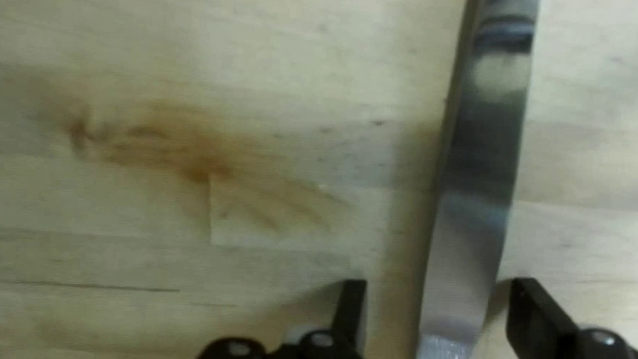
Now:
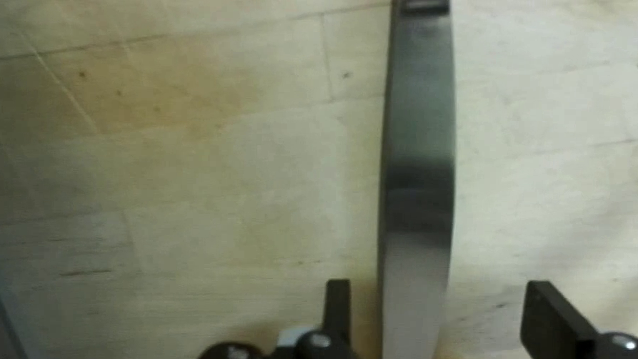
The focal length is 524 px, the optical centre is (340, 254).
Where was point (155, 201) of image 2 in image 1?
out of view
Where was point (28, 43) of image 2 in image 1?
out of view
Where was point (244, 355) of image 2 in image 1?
on the gripper
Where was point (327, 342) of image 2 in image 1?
on the gripper
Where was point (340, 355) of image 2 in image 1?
on the gripper
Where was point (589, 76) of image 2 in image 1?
out of view
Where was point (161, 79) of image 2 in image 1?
out of view
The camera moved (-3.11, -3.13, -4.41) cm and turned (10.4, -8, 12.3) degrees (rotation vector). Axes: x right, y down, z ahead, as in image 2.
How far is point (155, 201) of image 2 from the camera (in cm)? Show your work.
Same point in image 1: out of view, so can't triangulate
Estimated depth ≈ 16.3 cm
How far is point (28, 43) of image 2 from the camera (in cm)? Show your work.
Same point in image 1: out of view, so can't triangulate
Estimated depth ≈ 14.4 cm
